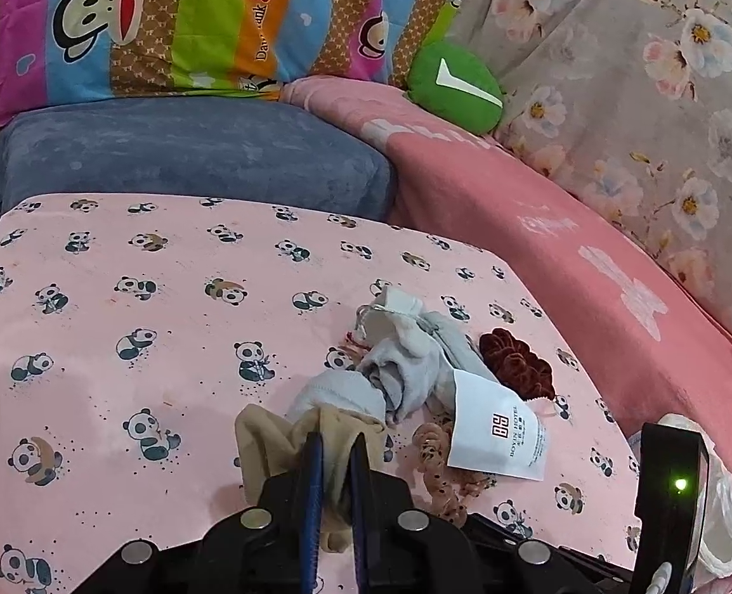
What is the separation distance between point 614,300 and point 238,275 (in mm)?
536

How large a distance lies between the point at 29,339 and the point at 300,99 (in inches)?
34.63

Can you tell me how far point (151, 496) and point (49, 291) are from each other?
0.19 metres

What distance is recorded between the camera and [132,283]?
27.3 centimetres

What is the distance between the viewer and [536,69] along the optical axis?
103.1 cm

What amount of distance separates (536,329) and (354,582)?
0.36 meters

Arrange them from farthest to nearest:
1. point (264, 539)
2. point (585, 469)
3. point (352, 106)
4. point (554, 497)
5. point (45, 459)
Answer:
1. point (352, 106)
2. point (585, 469)
3. point (554, 497)
4. point (45, 459)
5. point (264, 539)

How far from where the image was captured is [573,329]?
0.56 m

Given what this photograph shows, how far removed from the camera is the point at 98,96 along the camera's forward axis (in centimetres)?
56.8

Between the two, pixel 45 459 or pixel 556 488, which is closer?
pixel 45 459

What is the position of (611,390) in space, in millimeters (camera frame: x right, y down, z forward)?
(391, 133, 515)

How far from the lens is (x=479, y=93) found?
3.730 feet

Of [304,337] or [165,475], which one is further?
[304,337]

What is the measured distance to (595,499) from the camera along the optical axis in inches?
10.32

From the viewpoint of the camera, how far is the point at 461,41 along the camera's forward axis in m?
1.13

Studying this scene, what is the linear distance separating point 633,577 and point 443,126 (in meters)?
1.07

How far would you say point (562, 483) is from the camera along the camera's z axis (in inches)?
10.44

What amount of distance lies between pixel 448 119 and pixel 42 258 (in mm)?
1188

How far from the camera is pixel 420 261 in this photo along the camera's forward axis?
0.45 m

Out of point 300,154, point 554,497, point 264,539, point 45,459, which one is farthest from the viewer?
point 300,154

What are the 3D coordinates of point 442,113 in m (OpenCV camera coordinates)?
(0.252, -0.601, 1.156)

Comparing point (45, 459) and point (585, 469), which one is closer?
point (45, 459)

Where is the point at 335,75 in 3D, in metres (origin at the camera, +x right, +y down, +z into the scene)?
(-0.075, -0.625, 0.969)
